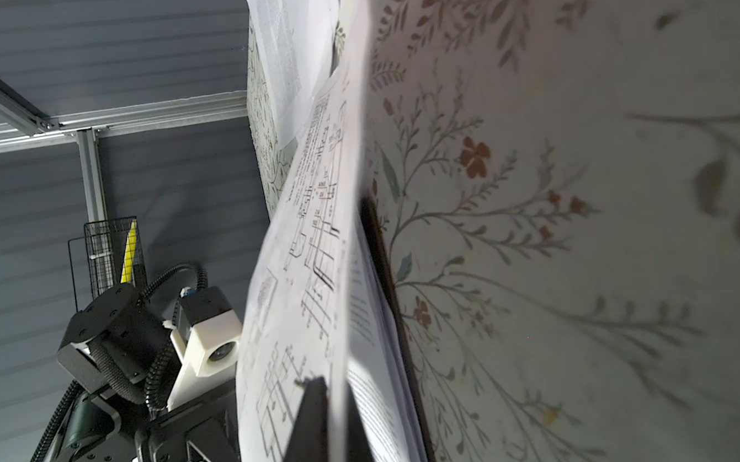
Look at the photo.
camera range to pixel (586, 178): 4in.
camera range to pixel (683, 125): 3in.
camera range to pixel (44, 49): 21in.
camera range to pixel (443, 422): 8in.
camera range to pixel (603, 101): 3in.
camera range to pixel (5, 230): 28in.
